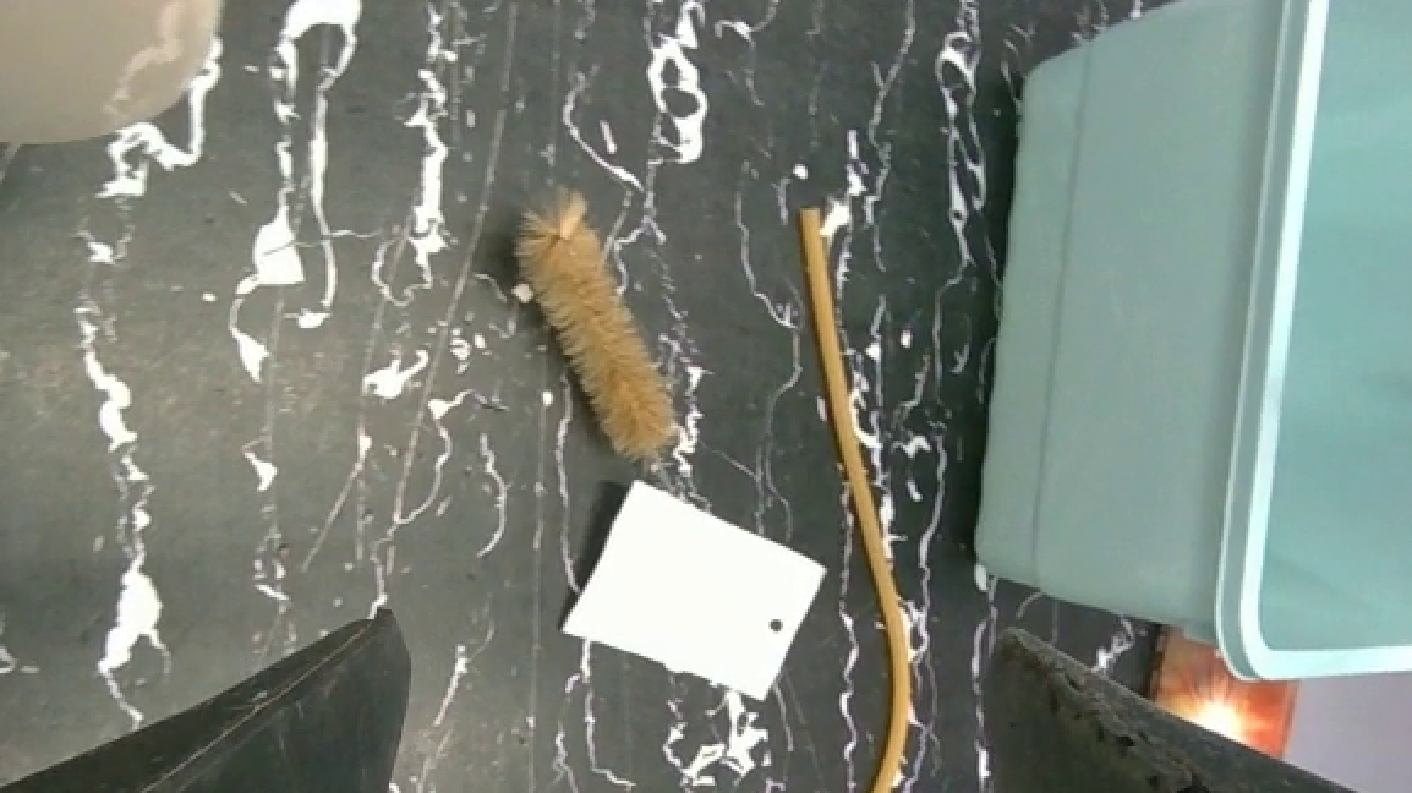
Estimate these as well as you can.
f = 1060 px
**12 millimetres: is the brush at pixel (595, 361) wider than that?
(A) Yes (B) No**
A

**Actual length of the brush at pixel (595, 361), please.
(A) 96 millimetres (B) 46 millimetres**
A

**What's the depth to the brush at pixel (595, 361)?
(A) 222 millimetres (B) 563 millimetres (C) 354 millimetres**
C

